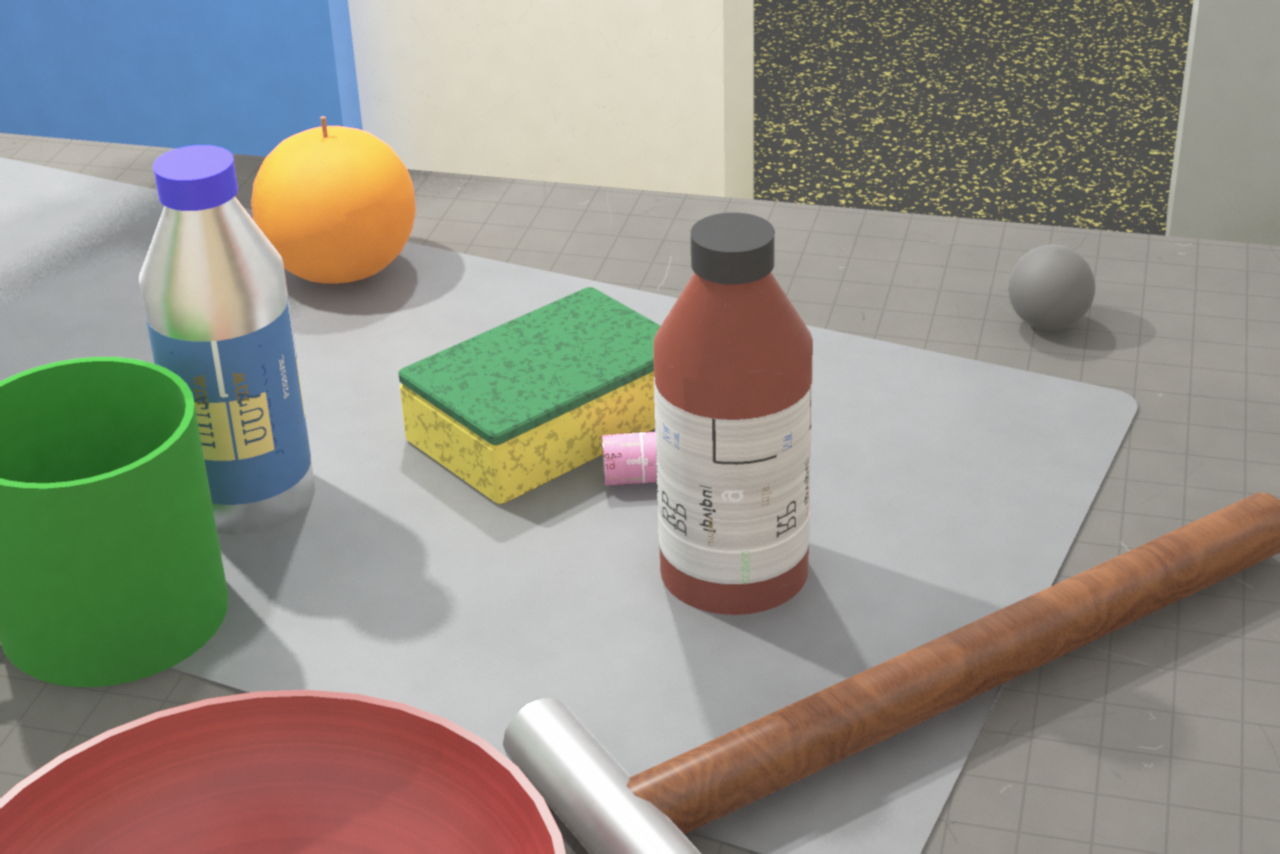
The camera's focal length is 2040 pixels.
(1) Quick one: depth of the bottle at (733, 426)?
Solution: ~73.4 cm.
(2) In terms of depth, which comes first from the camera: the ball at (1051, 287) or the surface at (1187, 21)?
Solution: The ball at (1051, 287).
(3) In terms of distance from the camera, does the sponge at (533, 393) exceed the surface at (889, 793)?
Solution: Yes.
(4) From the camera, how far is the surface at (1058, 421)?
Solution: ~88.7 cm.
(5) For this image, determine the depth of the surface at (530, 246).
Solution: ~103.8 cm.
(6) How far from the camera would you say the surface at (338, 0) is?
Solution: ~238.8 cm.
